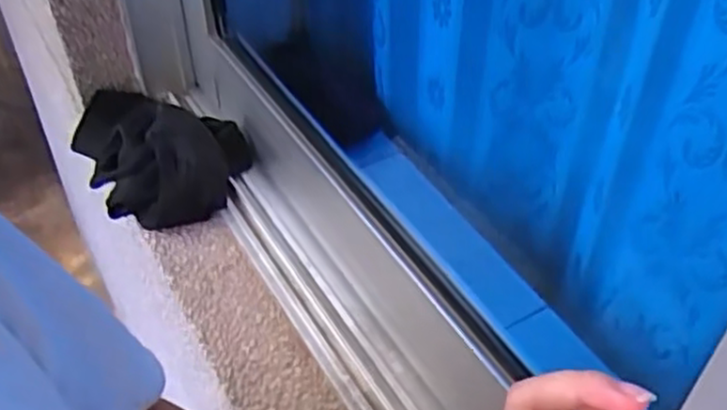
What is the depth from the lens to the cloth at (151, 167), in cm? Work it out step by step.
Edges: (79, 120), (246, 171)
Real span parallel to the image plane: about 14.6 cm
Span in the image = sqrt((246 - 79)^2 + (171 - 120)^2) = 175 px
Focal length: about 750 px
Distance from the camera = focal length * real span / span in the image = 750 * 14.6 / 175 = 62.6 cm
